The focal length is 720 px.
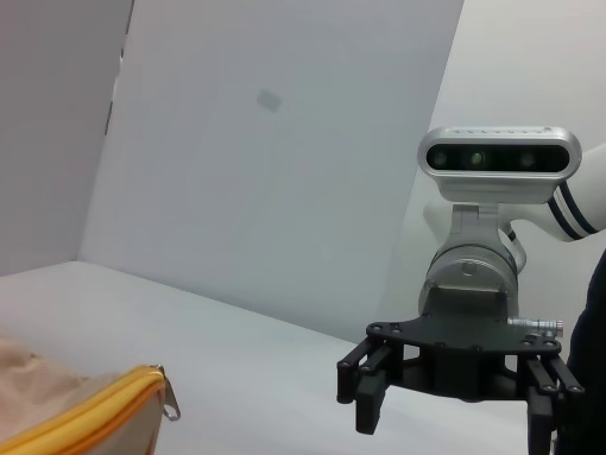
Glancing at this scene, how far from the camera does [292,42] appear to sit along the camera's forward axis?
2.944ft

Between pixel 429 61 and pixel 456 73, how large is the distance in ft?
2.51

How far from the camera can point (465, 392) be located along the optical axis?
387mm

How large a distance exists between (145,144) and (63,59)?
0.555 ft

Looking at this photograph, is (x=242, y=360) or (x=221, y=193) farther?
(x=221, y=193)

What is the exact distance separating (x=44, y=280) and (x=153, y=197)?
7.30 inches

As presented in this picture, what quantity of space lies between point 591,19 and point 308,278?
3.280 ft

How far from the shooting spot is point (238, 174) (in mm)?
924

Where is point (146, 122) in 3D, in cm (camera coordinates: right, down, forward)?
(-20.2, -13.6, 93.6)

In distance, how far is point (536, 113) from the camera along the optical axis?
158.8cm

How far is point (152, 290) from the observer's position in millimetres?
903

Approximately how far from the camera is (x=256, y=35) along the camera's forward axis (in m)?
0.90

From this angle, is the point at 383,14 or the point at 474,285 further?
the point at 383,14

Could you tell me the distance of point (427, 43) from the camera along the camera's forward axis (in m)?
0.88

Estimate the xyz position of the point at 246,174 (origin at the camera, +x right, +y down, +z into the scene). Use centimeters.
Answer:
(-7.2, -6.8, 92.2)

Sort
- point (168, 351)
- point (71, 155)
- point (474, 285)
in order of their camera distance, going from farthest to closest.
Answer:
point (71, 155) > point (168, 351) > point (474, 285)

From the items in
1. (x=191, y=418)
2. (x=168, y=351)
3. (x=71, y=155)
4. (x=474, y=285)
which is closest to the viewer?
(x=474, y=285)

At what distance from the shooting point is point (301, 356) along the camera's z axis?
77.6 cm

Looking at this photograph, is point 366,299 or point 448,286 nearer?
point 448,286

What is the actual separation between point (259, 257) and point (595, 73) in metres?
0.99

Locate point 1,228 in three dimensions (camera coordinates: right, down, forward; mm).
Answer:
(-321, 1, 770)

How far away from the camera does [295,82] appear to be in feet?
2.96

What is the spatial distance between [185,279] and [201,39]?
0.31 m
